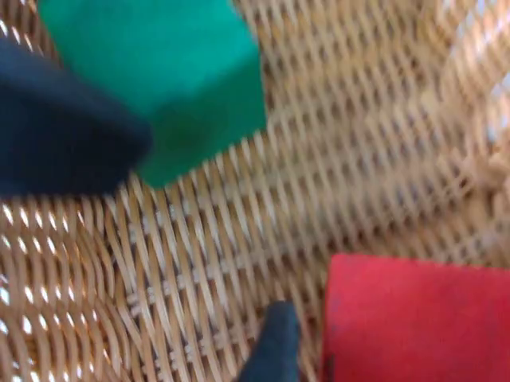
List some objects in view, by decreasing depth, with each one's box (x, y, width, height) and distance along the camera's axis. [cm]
- wicker basket: [0, 0, 510, 381]; 17.8 cm
- green block: [39, 0, 226, 186]; 13.1 cm
- red block: [322, 255, 188, 127]; 11.4 cm

